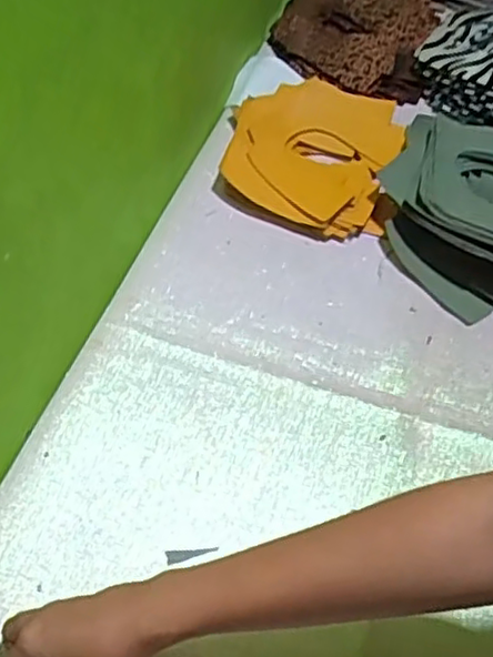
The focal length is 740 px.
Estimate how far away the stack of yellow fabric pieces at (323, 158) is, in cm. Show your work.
Edge pixels: (236, 109), (396, 156)
True size ~ 16.5 cm
Size in pixels = sqrt((396 - 236)**2 + (156 - 109)**2) = 167 px
Depth = focal length * true size / size in pixels = 740 * 16.5 / 167 = 73.1 cm
